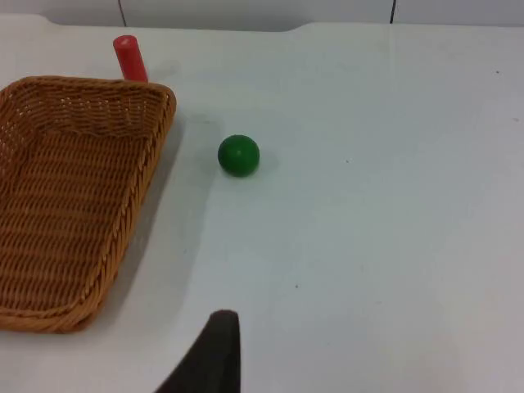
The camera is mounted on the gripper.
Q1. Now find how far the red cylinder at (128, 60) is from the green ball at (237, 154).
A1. 0.210 metres.

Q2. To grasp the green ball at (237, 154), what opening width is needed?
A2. 0.042 metres.

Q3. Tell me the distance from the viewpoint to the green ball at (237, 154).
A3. 0.493 metres.

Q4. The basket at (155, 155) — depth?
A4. 0.483 metres.

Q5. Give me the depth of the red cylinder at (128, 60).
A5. 0.598 metres.

